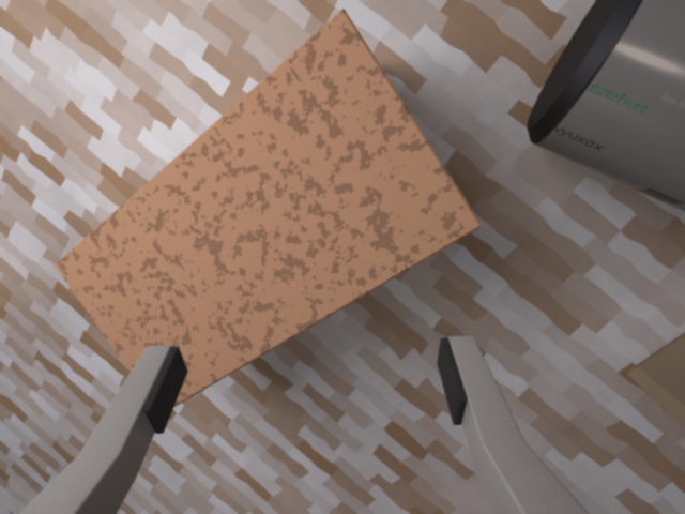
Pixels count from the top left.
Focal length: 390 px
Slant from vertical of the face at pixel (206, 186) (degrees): 90 degrees
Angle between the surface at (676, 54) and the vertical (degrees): 86 degrees
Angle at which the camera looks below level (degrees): 71 degrees
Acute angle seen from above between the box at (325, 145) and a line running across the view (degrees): 35 degrees
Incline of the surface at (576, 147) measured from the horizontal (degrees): 68 degrees
